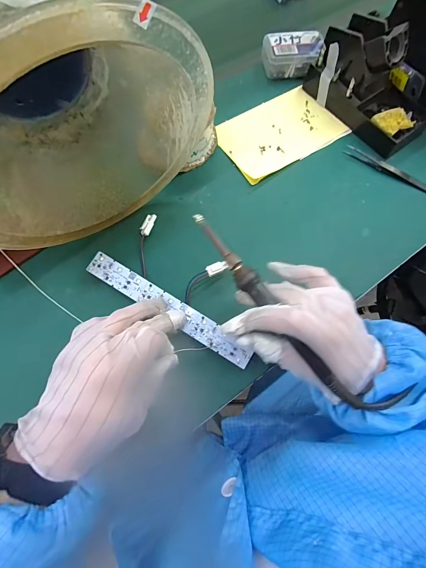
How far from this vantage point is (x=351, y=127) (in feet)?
1.257

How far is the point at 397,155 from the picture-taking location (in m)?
0.370

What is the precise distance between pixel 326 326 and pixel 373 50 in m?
0.341

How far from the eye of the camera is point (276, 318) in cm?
22.3

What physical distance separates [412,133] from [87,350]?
1.548 ft

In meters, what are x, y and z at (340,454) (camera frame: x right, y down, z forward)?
(0.104, 0.139, 0.233)

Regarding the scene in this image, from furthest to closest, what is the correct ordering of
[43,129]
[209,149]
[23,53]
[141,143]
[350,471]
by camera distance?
[209,149] → [141,143] → [43,129] → [350,471] → [23,53]

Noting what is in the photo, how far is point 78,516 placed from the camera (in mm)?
201

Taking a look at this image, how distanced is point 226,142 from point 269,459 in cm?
36.9

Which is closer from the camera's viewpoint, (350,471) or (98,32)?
(98,32)

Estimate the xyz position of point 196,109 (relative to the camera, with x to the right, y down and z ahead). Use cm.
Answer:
(-1.4, -15.0, 24.1)

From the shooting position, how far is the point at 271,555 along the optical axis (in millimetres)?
201

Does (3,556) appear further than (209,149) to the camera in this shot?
No

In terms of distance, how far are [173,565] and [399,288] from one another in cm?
63.9

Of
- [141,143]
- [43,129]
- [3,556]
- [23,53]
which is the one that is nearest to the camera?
[23,53]

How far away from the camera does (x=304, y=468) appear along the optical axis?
0.243 meters

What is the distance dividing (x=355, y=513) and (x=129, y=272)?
272 millimetres

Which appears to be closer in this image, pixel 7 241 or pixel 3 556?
pixel 3 556

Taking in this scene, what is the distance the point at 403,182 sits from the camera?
352 mm

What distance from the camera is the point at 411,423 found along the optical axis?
218mm

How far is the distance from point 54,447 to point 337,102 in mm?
490

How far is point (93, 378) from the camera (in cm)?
20.5

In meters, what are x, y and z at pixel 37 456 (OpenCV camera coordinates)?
(-0.117, 0.114, 0.193)
